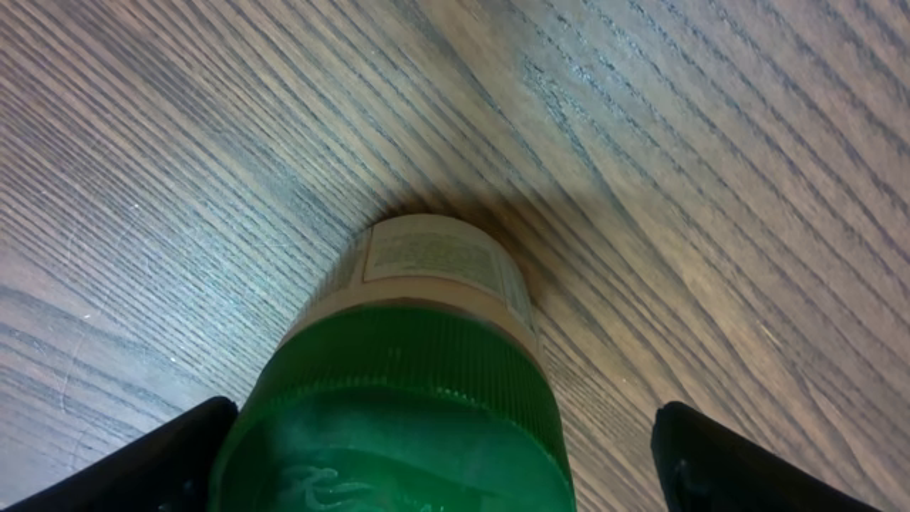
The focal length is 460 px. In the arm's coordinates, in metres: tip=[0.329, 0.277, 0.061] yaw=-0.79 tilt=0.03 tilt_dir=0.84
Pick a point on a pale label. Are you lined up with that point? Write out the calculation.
Pale label: at (434, 256)
Spot straight below the gripper: (449, 423)
Gap right in the picture ≈ -0.004 m
Gap up in the picture ≈ 0.024 m
Picture right, in the arm's axes = (cos(yaw), sin(yaw)) = (cos(-0.79), sin(-0.79)) = (0.704, -0.710)
Picture up, in the arm's axes = (-sin(yaw), cos(yaw)) = (0.710, 0.704)
Move = gap right · picture right + gap up · picture up = -0.004 · (0.704, -0.710) + 0.024 · (0.710, 0.704) = (0.014, 0.020) m
Target = tip + move = (0.329, 0.277) + (0.014, 0.020) = (0.343, 0.297) m
Distance to move = √(0.014² + 0.020²) = 0.024 m
Lined up (within 0.02 m)? 0.024 ≥ 0.02, so no
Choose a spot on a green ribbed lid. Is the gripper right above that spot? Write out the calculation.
Green ribbed lid: at (407, 413)
Spot straight below the gripper: (449, 423)
Gap right in the picture ≈ -0.006 m
Gap up in the picture ≈ 0.018 m
Picture right, in the arm's axes = (cos(yaw), sin(yaw)) = (cos(-0.79), sin(-0.79)) = (0.704, -0.710)
Picture up, in the arm's axes = (-sin(yaw), cos(yaw)) = (0.710, 0.704)
Move = gap right · picture right + gap up · picture up = -0.006 · (0.704, -0.710) + 0.018 · (0.710, 0.704) = (0.009, 0.017) m
Target = tip + move = (0.329, 0.277) + (0.009, 0.017) = (0.338, 0.294) m
Distance to move = √(0.009² + 0.017²) = 0.019 m
Lined up (within 0.02 m)? 0.019 < 0.02, so yes
